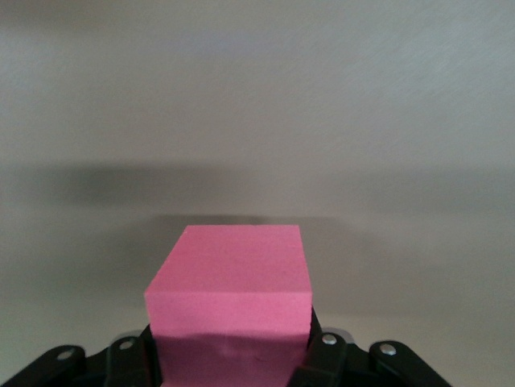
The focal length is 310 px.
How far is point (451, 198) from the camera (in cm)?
21.5
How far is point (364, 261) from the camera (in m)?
0.229
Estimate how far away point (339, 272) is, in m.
0.232
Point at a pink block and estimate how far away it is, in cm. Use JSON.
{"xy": [228, 298], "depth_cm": 10.9}
